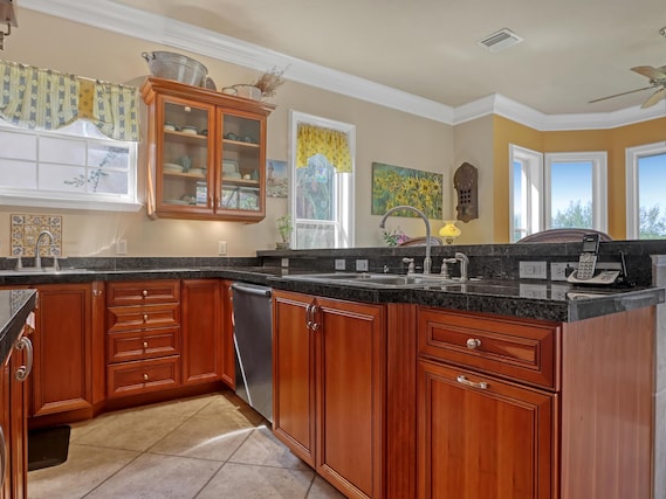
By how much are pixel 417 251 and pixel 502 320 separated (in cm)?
107

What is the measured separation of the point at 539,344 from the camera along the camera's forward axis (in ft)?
3.53

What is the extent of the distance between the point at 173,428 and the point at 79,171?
1.94m

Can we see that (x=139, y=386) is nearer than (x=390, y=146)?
Yes

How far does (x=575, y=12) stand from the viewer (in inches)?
130

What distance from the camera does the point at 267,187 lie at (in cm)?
383

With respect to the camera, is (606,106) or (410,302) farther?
(606,106)

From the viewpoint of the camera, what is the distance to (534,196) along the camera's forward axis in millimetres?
5699

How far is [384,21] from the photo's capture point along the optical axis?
3388mm

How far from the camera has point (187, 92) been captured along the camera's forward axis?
3.10 m

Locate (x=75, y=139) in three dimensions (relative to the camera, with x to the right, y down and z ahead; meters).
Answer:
(-1.85, -0.79, 3.04)

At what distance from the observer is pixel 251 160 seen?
11.4 ft

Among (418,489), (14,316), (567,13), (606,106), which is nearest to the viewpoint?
(14,316)

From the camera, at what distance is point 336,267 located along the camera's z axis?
113 inches

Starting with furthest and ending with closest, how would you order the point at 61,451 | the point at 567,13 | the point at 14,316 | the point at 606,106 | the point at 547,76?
the point at 606,106 → the point at 547,76 → the point at 567,13 → the point at 61,451 → the point at 14,316

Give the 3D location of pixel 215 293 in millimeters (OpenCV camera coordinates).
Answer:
(-798, 303, 2881)

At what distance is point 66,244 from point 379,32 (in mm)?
2938

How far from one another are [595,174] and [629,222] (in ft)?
2.49

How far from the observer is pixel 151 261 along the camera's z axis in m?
3.23

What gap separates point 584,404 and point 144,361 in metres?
2.42

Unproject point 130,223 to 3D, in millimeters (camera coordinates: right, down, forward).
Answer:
(-1524, -194, 3177)

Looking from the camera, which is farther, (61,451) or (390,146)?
(390,146)

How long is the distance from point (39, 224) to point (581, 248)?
3166 millimetres
